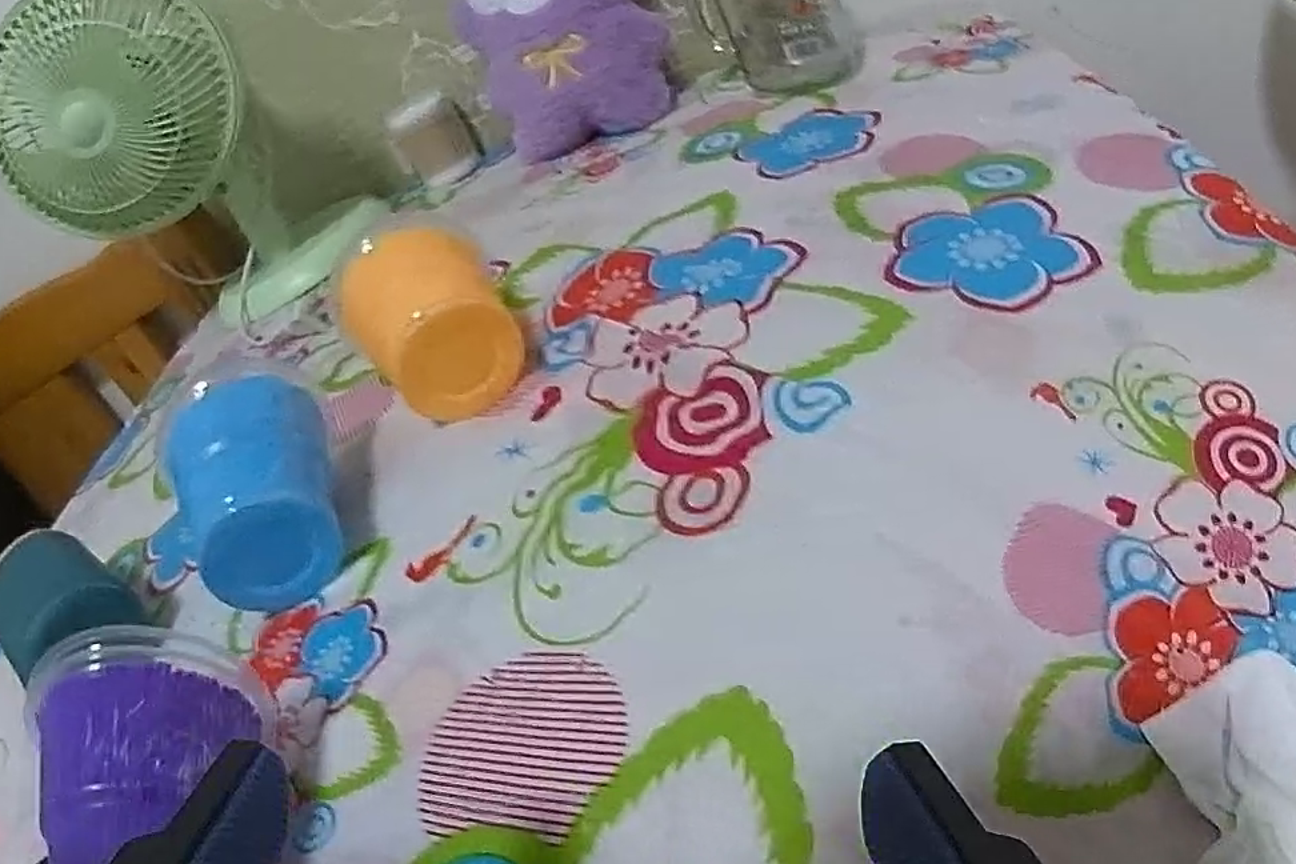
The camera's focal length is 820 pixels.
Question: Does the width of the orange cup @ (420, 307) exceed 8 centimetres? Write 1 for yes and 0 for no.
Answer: 0

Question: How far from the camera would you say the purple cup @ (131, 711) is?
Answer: 17.0 centimetres.

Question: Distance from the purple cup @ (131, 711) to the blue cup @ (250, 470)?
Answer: 11.8 centimetres.

